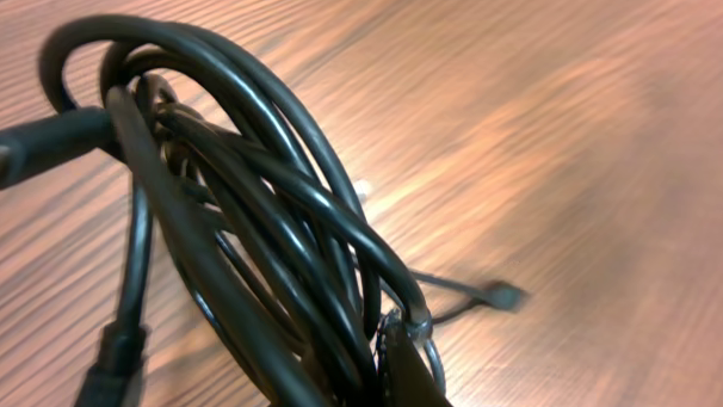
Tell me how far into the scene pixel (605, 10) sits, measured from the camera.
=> Approximately 32.3 cm.
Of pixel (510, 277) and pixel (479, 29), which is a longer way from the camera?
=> I think pixel (479, 29).
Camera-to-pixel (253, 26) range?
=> That's 24.1 cm.
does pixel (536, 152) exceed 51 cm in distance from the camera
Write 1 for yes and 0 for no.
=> 0
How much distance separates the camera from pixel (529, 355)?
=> Estimated at 22.7 cm.
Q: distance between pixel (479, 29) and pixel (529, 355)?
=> Approximately 22.7 cm.
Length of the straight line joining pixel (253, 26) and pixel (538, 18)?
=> About 22.0 cm apart.
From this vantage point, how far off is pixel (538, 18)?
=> Maybe 30.1 cm.
